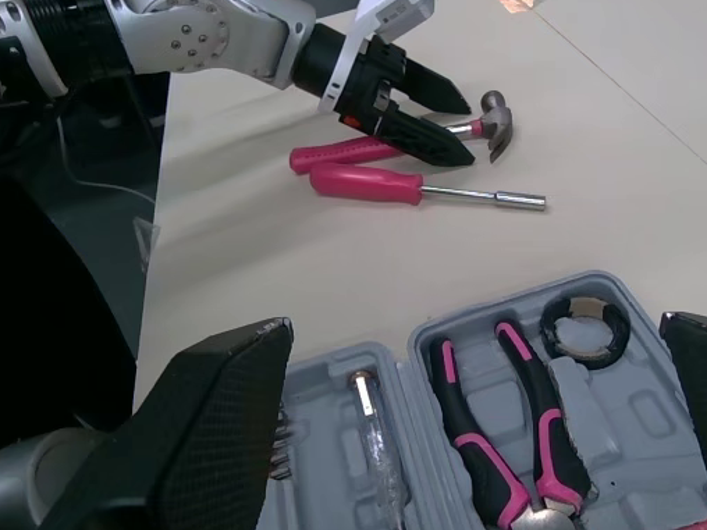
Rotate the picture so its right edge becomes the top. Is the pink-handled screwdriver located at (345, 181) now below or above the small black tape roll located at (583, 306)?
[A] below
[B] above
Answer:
[A]
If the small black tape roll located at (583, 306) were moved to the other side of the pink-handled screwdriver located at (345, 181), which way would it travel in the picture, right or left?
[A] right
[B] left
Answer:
[B]
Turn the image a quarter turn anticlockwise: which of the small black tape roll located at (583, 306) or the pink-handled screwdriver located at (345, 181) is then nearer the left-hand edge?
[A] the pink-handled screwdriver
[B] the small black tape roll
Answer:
[A]
